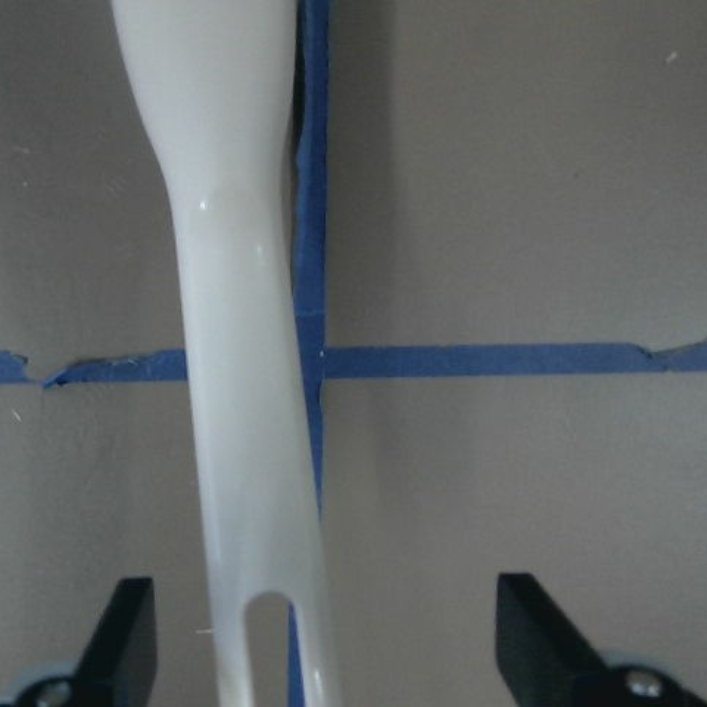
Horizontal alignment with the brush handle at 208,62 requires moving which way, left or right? The answer is left.
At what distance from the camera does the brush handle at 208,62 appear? It's 0.137 m away.
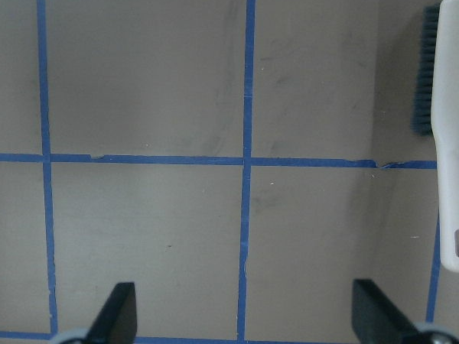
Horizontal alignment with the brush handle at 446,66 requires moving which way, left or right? The answer is right.
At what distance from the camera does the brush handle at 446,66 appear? It's 0.357 m away.
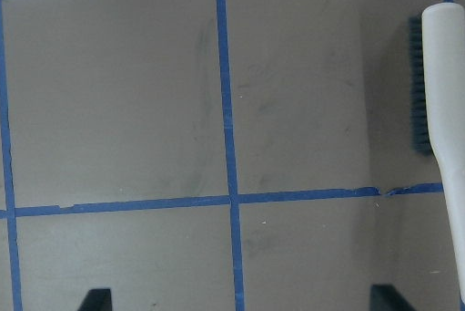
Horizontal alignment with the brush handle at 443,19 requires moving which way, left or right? The answer is right.
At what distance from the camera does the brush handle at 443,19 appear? It's 0.388 m away.
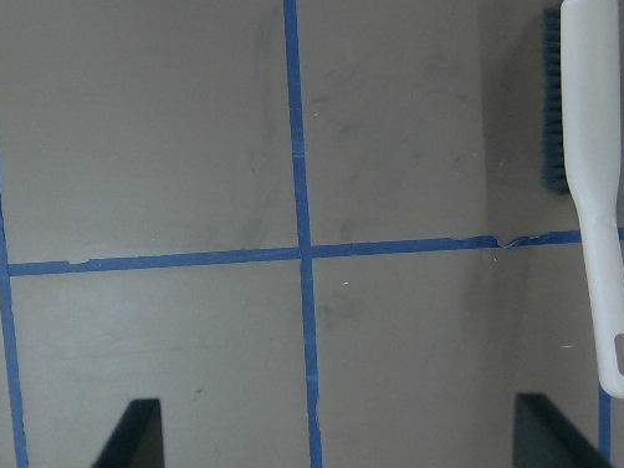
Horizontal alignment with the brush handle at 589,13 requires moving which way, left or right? The answer is right.
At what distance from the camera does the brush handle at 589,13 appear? It's 0.392 m away.
